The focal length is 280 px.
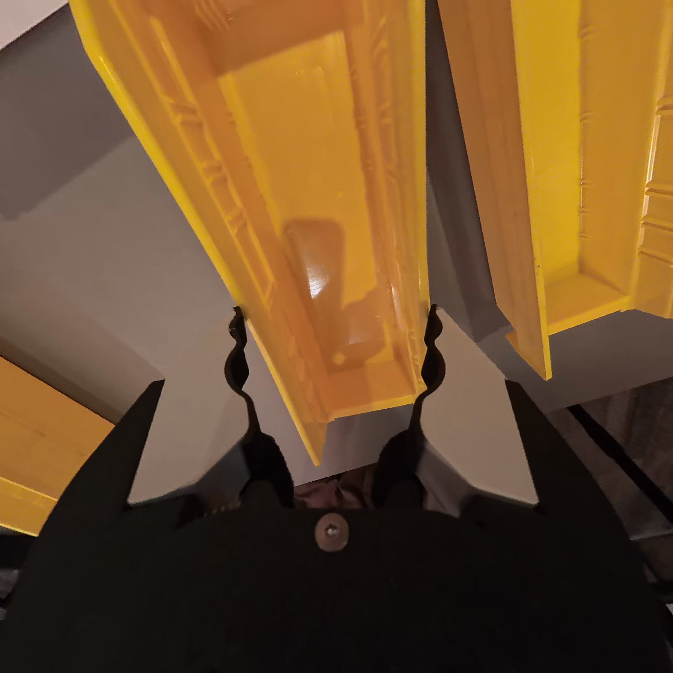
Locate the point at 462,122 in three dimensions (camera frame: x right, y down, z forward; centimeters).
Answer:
(8.9, -15.1, 19.9)

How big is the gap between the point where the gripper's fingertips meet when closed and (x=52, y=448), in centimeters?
37.0

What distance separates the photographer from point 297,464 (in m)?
0.45

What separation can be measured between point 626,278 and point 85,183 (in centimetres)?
43.2

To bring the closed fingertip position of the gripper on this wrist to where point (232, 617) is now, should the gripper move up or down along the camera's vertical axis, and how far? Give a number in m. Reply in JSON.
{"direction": "down", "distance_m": 0.055}

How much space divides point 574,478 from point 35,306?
41.1cm

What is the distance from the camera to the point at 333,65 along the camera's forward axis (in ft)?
0.55

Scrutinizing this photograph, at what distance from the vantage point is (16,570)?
1.810 feet

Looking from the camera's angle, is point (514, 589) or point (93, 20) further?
point (93, 20)

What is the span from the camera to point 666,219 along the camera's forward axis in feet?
0.60

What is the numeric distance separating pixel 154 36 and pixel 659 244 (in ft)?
1.02

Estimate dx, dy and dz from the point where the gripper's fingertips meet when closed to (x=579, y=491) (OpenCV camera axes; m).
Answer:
(0.052, 0.047, -0.093)

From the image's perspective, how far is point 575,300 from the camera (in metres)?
0.25

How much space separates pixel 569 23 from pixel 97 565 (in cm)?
32.4

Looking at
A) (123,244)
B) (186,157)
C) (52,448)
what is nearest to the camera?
(186,157)

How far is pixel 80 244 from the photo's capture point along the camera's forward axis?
0.797ft

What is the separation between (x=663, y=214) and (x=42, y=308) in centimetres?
51.1

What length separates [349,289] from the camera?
0.812 ft

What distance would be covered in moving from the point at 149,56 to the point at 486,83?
154 millimetres

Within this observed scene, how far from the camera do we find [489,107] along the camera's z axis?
14.9cm

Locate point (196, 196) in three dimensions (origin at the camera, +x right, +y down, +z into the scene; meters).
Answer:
(-0.059, -0.059, 0.119)

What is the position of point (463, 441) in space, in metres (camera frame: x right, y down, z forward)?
(0.032, 0.026, 0.070)

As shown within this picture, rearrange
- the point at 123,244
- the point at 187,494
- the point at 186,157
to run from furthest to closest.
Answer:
the point at 123,244 > the point at 186,157 > the point at 187,494

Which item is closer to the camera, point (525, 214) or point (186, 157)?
point (186, 157)

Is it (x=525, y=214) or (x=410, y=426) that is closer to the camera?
(x=410, y=426)

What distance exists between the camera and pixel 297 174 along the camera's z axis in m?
0.20

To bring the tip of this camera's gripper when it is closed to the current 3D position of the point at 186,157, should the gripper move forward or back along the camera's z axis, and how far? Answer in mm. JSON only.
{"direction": "back", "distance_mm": 35}
